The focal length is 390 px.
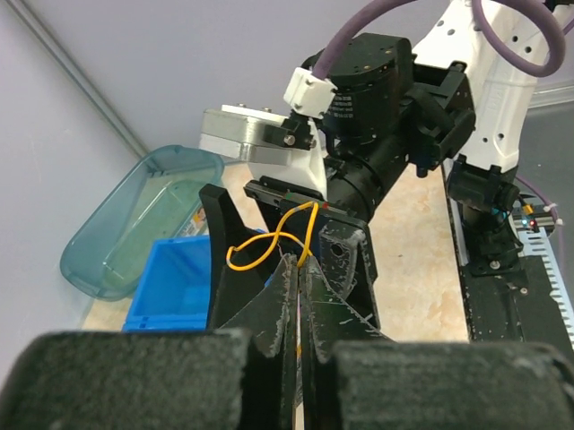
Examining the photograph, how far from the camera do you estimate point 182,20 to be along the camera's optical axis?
2.402 feet

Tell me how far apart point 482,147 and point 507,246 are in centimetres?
17.7

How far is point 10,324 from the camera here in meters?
0.68

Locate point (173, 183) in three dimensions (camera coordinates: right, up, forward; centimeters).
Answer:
(-27.7, 7.8, 95.8)

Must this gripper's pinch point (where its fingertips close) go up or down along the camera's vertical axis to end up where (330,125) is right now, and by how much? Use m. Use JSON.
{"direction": "up", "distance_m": 0.082}

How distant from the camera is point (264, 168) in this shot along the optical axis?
247 mm

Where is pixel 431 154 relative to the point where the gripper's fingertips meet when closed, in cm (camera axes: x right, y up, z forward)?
(11.1, 6.8, 15.7)

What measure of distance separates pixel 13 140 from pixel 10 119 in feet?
0.12

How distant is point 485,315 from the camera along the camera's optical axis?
0.54 meters

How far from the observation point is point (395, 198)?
71.3 centimetres

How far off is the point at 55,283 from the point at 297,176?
2.373 feet

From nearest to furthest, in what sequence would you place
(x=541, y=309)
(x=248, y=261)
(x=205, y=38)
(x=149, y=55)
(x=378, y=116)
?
(x=378, y=116) < (x=248, y=261) < (x=541, y=309) < (x=205, y=38) < (x=149, y=55)

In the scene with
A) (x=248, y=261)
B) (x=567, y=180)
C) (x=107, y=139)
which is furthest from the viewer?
(x=107, y=139)

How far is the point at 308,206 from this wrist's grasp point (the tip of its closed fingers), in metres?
0.09

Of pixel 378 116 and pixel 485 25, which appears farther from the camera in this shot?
pixel 485 25

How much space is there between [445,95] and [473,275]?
36.6 cm

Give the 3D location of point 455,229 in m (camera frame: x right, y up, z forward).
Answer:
(0.281, -0.025, 0.637)

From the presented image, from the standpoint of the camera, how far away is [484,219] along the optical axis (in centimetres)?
57.3

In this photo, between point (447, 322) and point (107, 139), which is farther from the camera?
point (107, 139)

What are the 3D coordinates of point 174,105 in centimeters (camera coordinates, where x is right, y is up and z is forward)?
(-25.7, 25.1, 89.4)

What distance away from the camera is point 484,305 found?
1.788ft

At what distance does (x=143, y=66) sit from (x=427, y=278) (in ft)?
2.30

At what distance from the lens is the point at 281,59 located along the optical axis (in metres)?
0.77

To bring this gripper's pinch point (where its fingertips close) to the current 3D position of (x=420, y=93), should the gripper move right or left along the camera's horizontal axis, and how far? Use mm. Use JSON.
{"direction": "right", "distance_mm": 96}

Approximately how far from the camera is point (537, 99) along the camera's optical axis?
2.409 feet

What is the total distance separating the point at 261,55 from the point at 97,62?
0.36 metres

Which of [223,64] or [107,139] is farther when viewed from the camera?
[107,139]
